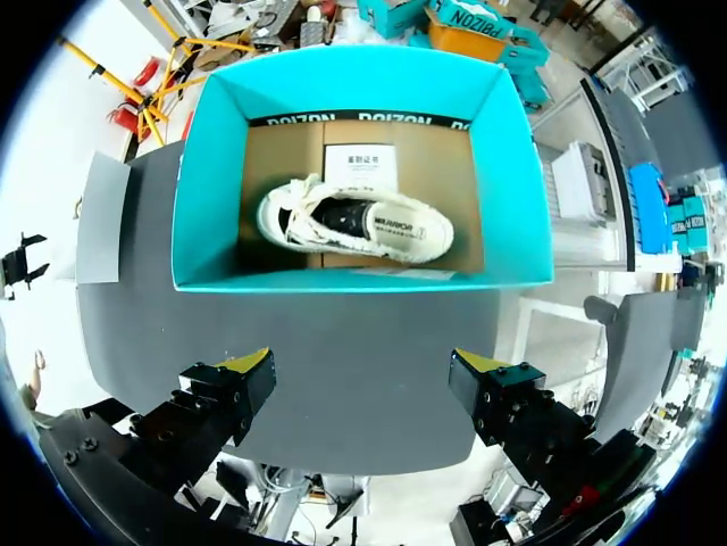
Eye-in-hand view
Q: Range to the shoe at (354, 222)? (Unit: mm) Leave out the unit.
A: 259
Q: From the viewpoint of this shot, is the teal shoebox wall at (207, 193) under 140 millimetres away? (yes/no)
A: No.
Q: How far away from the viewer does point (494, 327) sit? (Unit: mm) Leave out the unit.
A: 352
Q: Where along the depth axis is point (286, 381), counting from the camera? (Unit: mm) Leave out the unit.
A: 349
